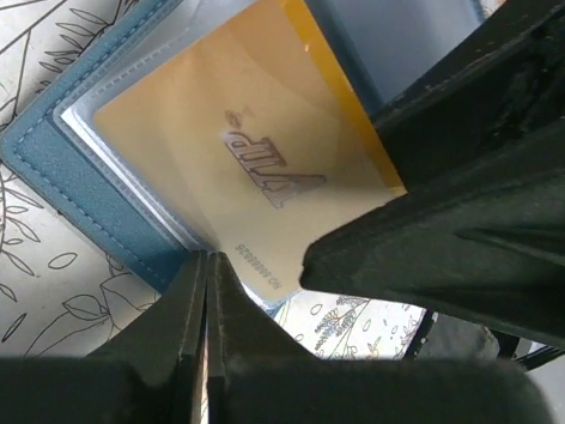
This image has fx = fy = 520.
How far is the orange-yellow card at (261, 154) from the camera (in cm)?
13.4
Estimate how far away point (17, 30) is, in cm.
11.8
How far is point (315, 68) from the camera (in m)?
0.115
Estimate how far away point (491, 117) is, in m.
0.134
